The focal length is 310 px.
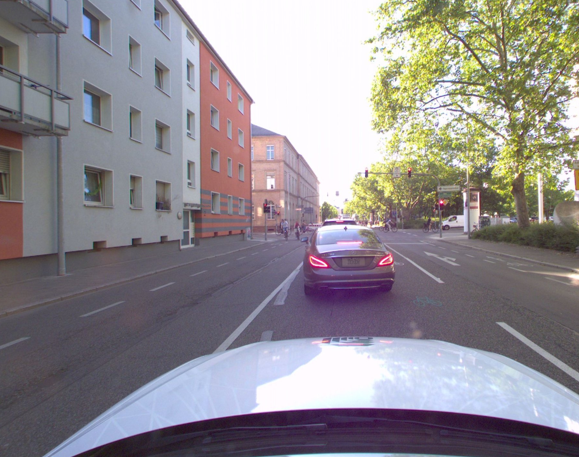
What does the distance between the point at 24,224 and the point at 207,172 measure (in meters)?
11.3

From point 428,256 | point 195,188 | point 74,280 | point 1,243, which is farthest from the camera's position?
point 195,188

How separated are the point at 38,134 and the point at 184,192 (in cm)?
822

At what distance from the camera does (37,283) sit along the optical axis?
9408 millimetres

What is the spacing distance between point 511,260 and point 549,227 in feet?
11.8

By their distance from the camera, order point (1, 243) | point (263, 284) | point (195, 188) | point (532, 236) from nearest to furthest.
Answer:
1. point (263, 284)
2. point (1, 243)
3. point (532, 236)
4. point (195, 188)

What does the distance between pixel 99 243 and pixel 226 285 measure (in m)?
6.51

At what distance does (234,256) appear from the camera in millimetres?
15703

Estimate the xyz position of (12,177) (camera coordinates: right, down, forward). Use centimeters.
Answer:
(-715, -136, 962)

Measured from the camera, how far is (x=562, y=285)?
6301 mm

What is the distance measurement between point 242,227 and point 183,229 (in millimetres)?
8724

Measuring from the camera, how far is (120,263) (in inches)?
508

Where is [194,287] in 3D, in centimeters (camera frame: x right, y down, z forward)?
(-223, 141, 819)

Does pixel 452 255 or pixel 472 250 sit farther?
pixel 472 250

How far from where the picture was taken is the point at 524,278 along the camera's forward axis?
7.21 meters

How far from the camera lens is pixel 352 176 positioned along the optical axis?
69.5m

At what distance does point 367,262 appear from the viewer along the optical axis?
18.8 ft

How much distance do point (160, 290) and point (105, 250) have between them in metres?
5.66

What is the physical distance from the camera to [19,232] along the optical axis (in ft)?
31.1

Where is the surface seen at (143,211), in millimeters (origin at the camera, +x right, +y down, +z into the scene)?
(-5922, -736, 14327)

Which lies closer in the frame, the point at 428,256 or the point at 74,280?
the point at 74,280

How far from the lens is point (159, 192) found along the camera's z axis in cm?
1596

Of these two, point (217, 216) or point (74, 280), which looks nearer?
point (74, 280)
